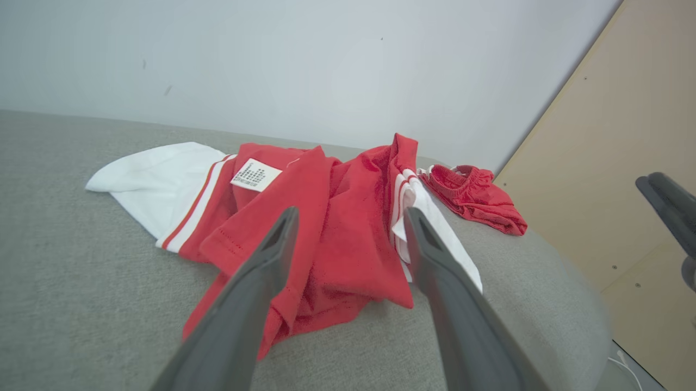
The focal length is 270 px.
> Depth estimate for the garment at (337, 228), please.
About 18.5 cm
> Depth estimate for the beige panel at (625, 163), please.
About 77.7 cm
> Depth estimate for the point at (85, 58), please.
About 33.5 cm
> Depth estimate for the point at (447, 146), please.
About 82.9 cm
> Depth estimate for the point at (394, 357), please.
About 19.7 cm
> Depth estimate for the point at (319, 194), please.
About 18.8 cm
